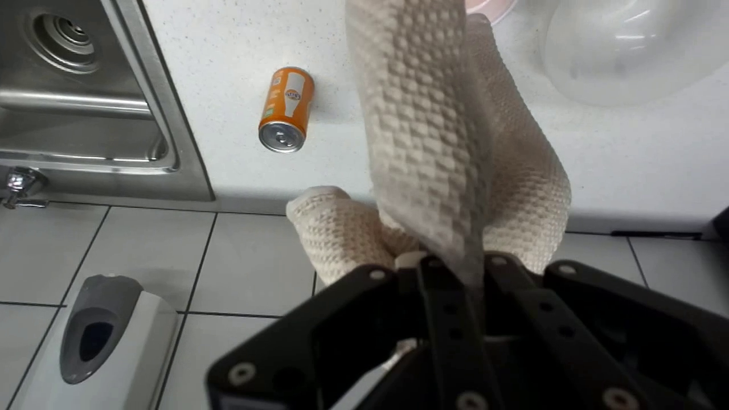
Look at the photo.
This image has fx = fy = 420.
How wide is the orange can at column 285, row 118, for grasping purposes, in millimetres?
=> Approximately 53 mm
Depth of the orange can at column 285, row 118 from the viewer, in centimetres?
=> Approximately 48.7 cm
